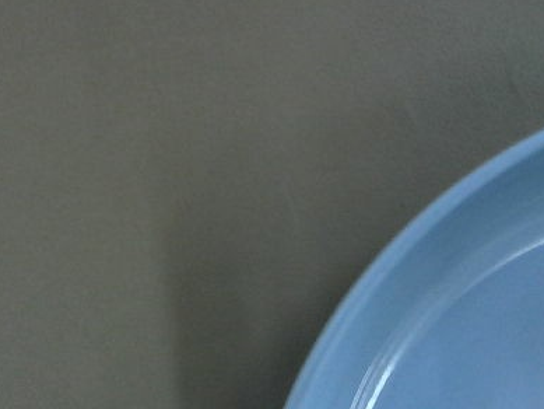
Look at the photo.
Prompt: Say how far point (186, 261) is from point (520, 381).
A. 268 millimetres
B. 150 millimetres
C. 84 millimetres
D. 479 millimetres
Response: C.

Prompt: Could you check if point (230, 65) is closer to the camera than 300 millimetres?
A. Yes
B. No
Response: A.

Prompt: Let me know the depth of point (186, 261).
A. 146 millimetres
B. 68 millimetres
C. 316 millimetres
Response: A.

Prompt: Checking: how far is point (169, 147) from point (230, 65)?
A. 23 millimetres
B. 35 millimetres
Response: A.

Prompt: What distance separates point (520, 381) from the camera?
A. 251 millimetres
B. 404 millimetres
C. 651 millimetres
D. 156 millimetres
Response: D.

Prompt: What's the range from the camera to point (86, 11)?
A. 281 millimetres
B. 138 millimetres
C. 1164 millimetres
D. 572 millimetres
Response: B.

